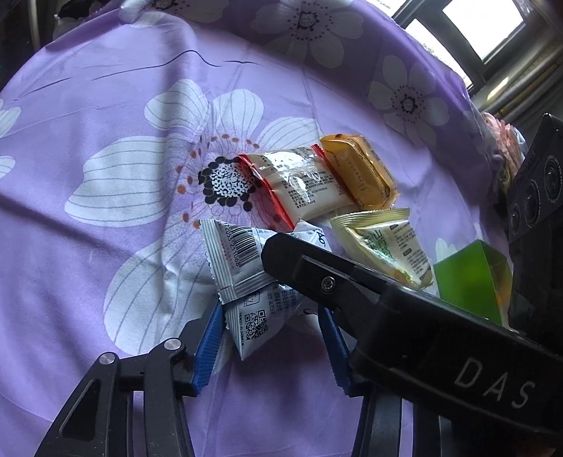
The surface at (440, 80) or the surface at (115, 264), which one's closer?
the surface at (115, 264)

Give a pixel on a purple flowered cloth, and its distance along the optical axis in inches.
(87, 246), 4 inches

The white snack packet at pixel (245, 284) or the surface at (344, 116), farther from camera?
the surface at (344, 116)

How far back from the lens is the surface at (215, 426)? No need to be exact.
3 inches

